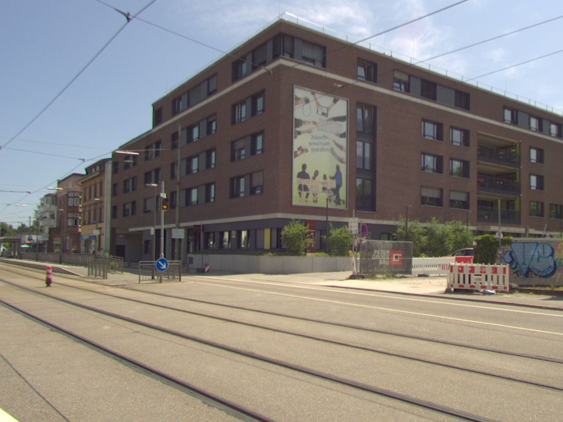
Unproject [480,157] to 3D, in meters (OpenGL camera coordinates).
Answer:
(19.32, 5.03, -43.86)

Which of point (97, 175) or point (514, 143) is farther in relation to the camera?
point (97, 175)

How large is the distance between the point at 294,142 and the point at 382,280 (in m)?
13.1

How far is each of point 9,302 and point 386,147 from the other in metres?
30.0

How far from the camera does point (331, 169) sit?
34.7 m

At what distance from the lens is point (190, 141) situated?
45.4 metres

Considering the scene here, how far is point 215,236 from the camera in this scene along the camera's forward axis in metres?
39.5

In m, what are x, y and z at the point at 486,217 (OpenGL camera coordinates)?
(20.10, -0.57, -43.87)

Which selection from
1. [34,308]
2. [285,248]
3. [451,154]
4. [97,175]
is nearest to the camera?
[34,308]

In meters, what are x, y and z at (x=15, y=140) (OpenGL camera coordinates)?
(-17.81, 4.58, -32.97)

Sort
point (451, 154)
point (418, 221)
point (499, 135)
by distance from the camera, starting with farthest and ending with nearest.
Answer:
point (499, 135) > point (451, 154) > point (418, 221)

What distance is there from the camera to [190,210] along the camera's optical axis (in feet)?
143

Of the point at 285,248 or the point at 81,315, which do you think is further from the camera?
the point at 285,248

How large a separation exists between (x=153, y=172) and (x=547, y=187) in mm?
43694

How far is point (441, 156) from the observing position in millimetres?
41021

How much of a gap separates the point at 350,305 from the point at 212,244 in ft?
94.7

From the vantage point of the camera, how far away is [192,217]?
4314 cm

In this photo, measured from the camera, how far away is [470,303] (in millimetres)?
14430

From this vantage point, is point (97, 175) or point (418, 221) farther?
point (97, 175)

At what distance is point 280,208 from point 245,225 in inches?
180

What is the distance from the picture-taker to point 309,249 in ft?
102

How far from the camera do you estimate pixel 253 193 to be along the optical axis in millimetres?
35527

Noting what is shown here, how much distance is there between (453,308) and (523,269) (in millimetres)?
6908
